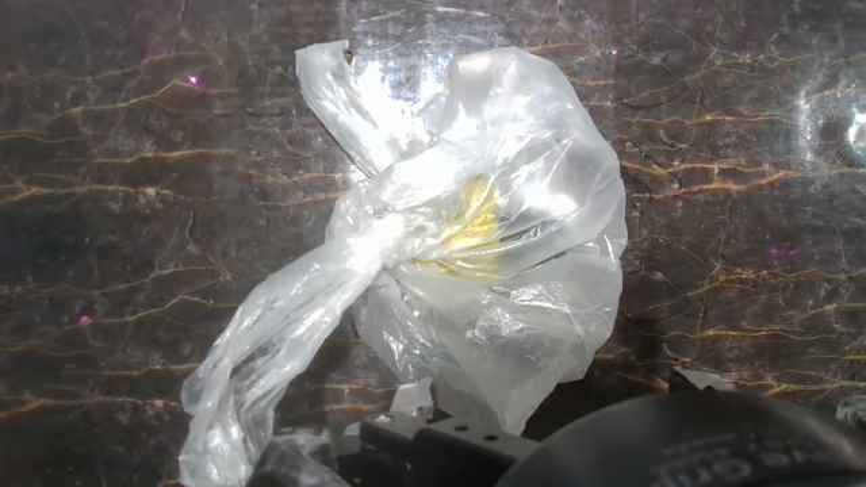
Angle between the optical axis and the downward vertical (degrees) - 2°
